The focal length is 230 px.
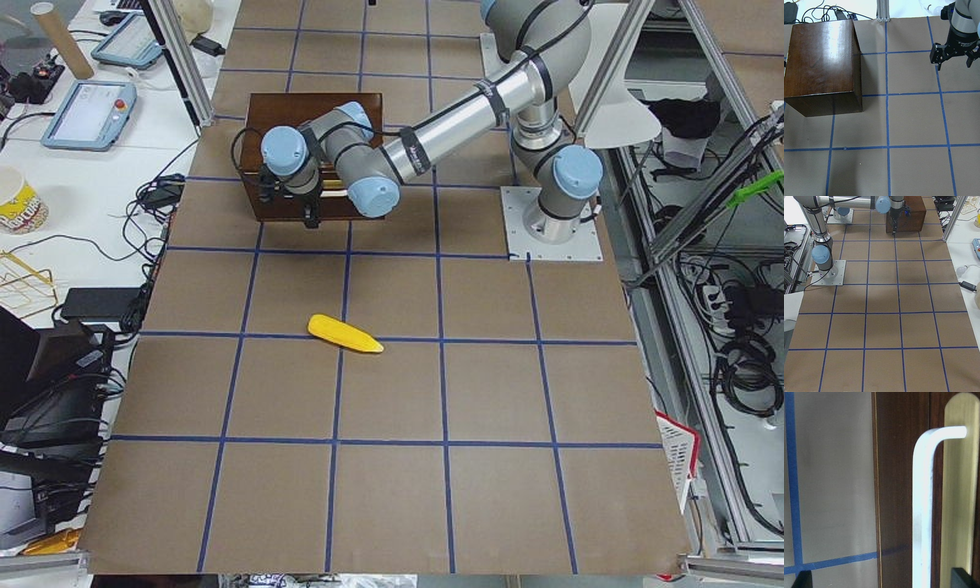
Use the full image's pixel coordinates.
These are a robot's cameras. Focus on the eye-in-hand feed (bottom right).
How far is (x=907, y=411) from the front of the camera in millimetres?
215

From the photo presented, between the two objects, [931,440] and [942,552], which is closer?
[931,440]

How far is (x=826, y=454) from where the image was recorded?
27.2 cm

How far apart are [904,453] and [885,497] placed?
0.07 meters

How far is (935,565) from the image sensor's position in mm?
189

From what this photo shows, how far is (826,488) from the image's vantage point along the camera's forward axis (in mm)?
279

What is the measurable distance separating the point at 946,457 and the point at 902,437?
0.239 feet

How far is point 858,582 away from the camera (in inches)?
12.56

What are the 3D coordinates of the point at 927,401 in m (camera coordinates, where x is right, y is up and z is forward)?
(0.036, 0.070, 0.186)

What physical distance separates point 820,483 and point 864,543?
0.10 m

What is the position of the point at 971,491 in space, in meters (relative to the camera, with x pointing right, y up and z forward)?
(0.056, -0.001, 0.148)

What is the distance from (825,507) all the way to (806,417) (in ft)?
0.36

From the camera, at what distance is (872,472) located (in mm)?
302

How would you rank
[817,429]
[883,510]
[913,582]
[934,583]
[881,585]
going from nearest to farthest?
1. [913,582]
2. [934,583]
3. [817,429]
4. [883,510]
5. [881,585]

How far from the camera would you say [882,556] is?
307mm

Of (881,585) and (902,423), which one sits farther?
(881,585)

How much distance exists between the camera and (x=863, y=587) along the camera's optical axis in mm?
324

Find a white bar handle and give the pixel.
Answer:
[922, 521]
